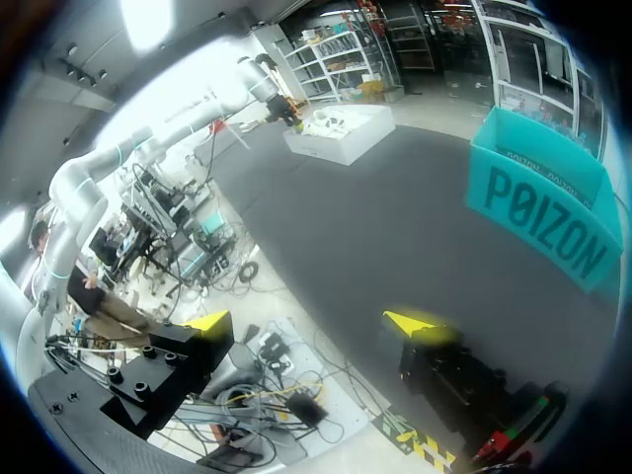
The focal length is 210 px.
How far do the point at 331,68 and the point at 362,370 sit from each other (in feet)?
14.73

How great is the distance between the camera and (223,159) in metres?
1.44

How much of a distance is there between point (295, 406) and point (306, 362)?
247 millimetres

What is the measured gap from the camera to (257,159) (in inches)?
41.22

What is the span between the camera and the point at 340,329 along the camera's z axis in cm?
34.5

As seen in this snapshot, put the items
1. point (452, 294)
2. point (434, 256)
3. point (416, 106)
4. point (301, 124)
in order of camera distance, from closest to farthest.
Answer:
1. point (452, 294)
2. point (434, 256)
3. point (301, 124)
4. point (416, 106)

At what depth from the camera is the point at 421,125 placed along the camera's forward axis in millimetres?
2016

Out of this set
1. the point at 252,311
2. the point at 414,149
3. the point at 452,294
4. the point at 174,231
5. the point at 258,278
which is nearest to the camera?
the point at 452,294

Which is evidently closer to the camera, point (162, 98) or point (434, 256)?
point (434, 256)

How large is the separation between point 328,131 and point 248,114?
13.873 ft

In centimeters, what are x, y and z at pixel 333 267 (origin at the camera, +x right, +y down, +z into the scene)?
(5.0, 5.8, 43.3)

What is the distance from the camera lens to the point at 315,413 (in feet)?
2.39

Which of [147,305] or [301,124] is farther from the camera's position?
[147,305]

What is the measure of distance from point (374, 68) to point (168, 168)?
14.204ft

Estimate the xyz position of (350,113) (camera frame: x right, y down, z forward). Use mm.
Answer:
(167, -518, 733)

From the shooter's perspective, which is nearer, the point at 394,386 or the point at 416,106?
the point at 394,386

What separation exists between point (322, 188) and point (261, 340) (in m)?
0.92

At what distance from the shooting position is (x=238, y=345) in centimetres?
103.0

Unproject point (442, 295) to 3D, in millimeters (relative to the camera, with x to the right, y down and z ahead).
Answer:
(229, 97, 295)

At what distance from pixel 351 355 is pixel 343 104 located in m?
4.07

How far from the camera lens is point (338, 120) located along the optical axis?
2.442 ft

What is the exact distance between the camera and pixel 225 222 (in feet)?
7.21

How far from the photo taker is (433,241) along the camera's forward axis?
0.36 m
